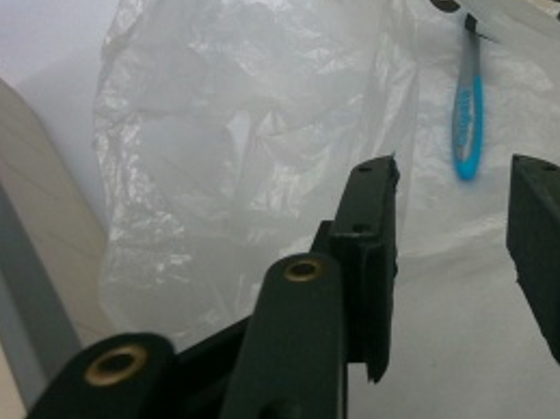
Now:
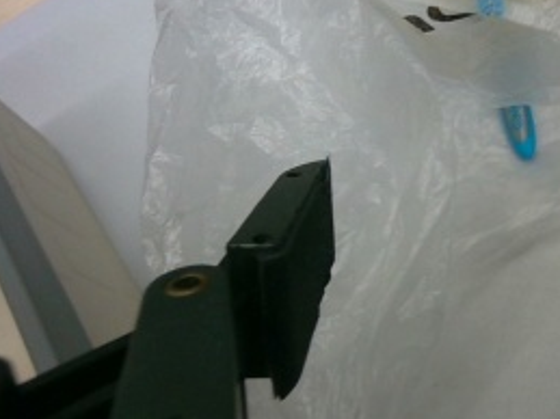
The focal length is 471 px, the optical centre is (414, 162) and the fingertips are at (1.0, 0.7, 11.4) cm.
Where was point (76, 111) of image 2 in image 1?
[56, 71]
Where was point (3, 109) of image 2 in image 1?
out of view
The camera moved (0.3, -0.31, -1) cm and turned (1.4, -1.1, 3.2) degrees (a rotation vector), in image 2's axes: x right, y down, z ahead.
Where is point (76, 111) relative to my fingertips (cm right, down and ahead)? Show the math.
In image 1: (56, 71)
Lens distortion: small
With the camera's turn undone = (56, 71) rotated by (-1.4, 1.1, -3.2) degrees = (67, 104)
Disparity in x = 67 - 76 = -9 px, too small to triangulate
Depth by eye: about 25.4 cm
Right of the camera: about -18.4 cm
Down from the camera: about -2.8 cm
From the fingertips = (right, down, depth) - fingertips = (-18.4, -2.8, 25.4) - (1.0, 0.7, 11.4) = (-19.4, -3.5, 14.0) cm
Is that point where the fingertips would close? no
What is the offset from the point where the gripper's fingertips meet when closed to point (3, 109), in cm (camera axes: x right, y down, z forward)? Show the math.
In image 1: out of view, so can't triangulate
Depth by eye: about 21.0 cm
Right of the camera: about -18.6 cm
Down from the camera: about -2.4 cm
From the fingertips = (right, down, depth) - fingertips = (-18.6, -2.4, 21.0) - (1.0, 0.7, 11.4) = (-19.6, -3.1, 9.6) cm
Is that point where the fingertips would close? no
